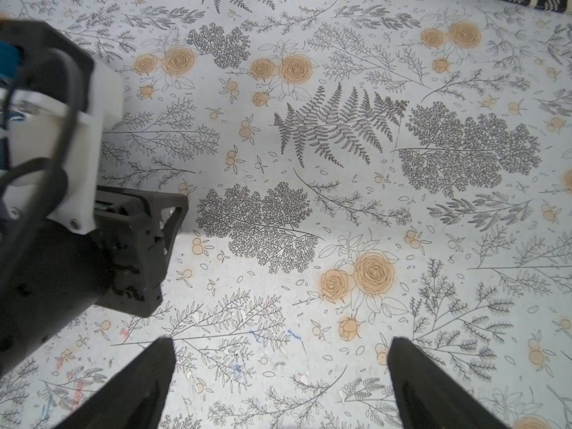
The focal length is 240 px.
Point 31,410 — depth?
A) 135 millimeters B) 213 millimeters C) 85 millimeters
B
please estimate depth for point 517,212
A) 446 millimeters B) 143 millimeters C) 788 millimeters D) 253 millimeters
D
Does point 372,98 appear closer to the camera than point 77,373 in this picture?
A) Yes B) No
B
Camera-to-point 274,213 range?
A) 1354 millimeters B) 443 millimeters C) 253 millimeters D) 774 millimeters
C
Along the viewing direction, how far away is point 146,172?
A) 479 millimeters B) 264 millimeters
B
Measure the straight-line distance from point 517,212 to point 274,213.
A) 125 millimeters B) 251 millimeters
B
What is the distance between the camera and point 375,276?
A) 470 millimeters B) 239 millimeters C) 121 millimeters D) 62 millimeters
B
